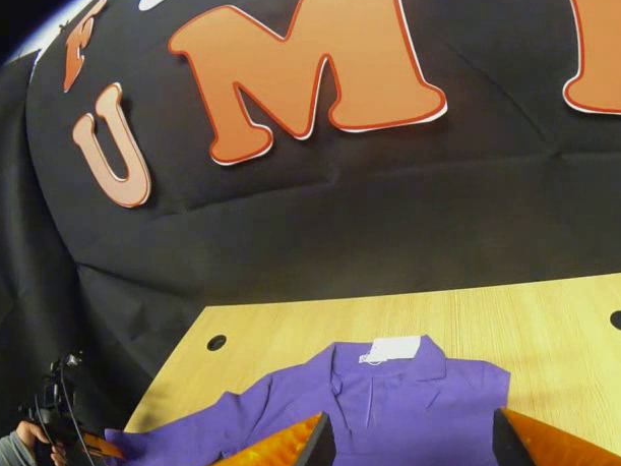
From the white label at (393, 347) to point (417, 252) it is 194 mm.
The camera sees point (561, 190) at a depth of 381 mm.
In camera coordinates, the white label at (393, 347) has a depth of 500 mm.
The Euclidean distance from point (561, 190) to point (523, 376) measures 326 mm.
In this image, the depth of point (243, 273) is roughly 723 mm.
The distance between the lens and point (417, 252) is 556 mm.
